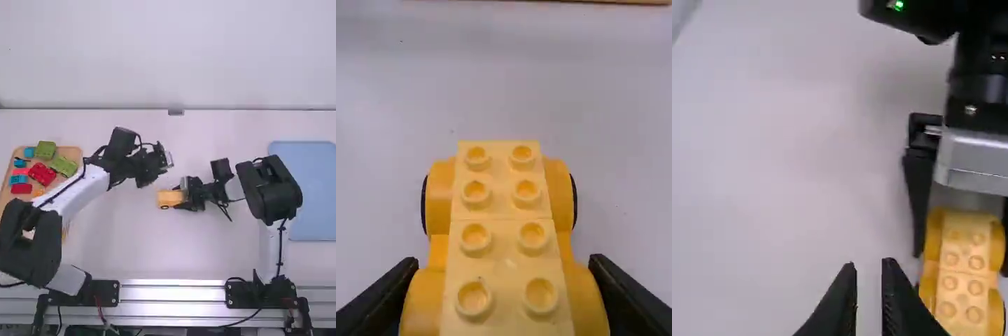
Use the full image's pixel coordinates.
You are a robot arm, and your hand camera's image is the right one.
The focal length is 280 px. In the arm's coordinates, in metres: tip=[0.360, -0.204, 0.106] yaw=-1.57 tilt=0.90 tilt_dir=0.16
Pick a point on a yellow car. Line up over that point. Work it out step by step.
Yellow car: pixel (964, 279)
Spot straight below the gripper: (905, 289)
Gap right in the picture: about 0.042 m
Gap up in the picture: about 0.004 m
Picture right, in the arm's axes = (cos(yaw), sin(yaw)) = (cos(-1.57), sin(-1.57)) = (0.001, -1.000)
Picture up, in the arm's axes = (-sin(yaw), cos(yaw)) = (1.000, 0.001)
Move = gap right * picture right + gap up * picture up = 0.042 * (0.001, -1.000) + 0.004 * (1.000, 0.001) = (0.004, -0.042) m
Target = tip + move = (0.360, -0.204) + (0.004, -0.042) = (0.364, -0.246) m
Length of the move = sqrt(0.004^2 + (-0.042)^2) = 0.042 m
Lined up to begin with (within 0.02 m)? 0.042 >= 0.02, so no
